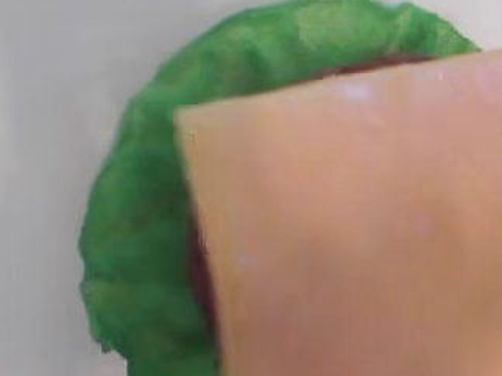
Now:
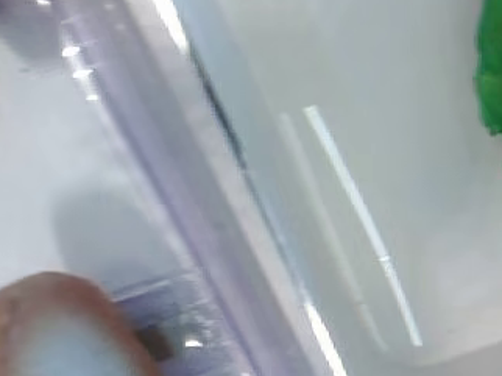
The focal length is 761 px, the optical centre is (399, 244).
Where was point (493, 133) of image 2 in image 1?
[102, 350]
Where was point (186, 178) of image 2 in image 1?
out of view
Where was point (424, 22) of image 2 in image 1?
[11, 214]
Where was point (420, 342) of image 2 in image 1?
out of view
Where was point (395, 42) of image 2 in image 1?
out of view
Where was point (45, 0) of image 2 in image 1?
out of view
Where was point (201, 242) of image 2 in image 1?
out of view
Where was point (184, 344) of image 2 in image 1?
out of view
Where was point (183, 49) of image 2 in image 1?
out of view
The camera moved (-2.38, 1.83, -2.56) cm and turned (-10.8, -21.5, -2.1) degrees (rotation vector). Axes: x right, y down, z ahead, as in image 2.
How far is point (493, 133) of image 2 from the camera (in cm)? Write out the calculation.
Same point in image 1: (102, 350)
Lens distortion: small
Corrected for the turn = (102, 350) rotated by (10.8, 21.5, 2.1) degrees = (402, 197)
Disparity in x = 402 - 493 = -91 px
Pixels from centre = 402 - 399 = 3 px
Depth = (focal length · move right - pixels from centre · move ahead) / disparity = (761 · (-2.38) - 3 · (-2.56)) / (-91) = (-1811.18 - (-7.68)) / (-91) = -1803.5 / (-91) = 19.8 cm
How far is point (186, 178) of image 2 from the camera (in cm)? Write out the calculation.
Same point in image 1: out of view, so can't triangulate
Depth by eye ≈ 21.7 cm
